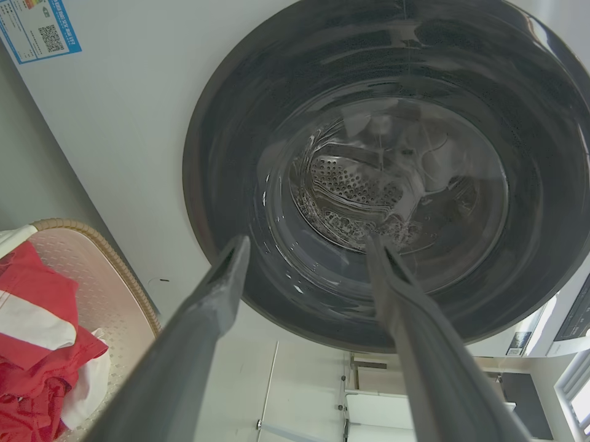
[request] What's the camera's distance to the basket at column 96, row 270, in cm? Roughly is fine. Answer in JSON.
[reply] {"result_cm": 42}
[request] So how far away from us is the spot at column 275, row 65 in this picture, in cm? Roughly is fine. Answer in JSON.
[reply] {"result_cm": 30}
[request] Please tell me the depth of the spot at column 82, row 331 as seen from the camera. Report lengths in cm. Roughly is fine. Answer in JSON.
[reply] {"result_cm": 41}
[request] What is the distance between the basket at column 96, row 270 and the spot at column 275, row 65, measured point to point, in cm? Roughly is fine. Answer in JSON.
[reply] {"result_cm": 36}
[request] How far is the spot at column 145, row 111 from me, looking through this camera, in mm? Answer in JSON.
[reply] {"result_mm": 379}
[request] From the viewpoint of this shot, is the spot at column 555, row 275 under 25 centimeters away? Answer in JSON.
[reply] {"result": false}
